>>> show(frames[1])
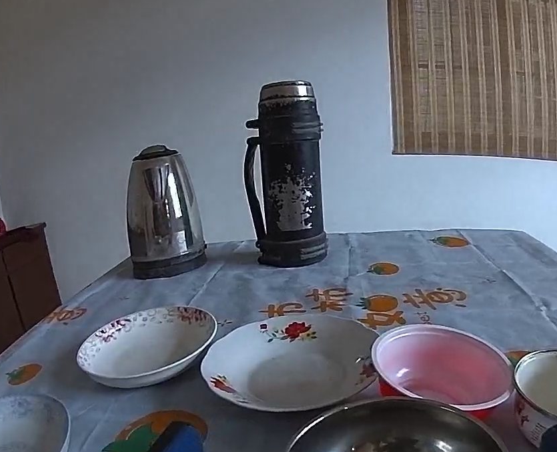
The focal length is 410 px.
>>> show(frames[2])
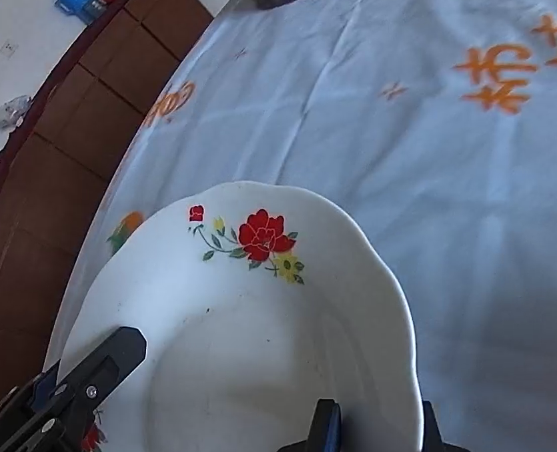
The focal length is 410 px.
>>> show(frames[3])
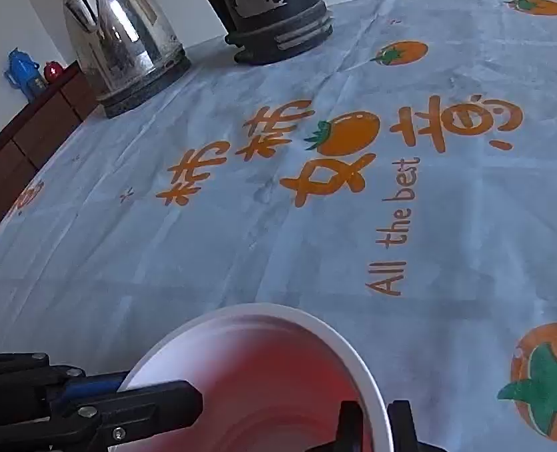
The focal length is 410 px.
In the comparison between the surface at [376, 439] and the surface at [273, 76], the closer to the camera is the surface at [376, 439].
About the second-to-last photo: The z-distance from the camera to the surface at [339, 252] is 13.0 cm.
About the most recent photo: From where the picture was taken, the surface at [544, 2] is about 40.3 cm away.
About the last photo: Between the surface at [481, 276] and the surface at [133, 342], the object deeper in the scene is the surface at [133, 342].
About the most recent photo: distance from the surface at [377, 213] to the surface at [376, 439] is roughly 15.0 cm
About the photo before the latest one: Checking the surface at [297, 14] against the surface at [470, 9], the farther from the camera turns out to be the surface at [297, 14].
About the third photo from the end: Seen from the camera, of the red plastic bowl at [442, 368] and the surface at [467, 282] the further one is the surface at [467, 282].
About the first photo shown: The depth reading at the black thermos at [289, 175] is 71.1 cm.
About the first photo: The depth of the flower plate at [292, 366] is 40.6 cm.
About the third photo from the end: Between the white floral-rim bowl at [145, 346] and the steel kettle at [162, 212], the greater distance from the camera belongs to the steel kettle.
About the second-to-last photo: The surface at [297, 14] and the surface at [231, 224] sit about 39.2 cm from each other.
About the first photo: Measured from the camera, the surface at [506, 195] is 185.3 cm away.
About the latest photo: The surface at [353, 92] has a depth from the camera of 33.9 cm.
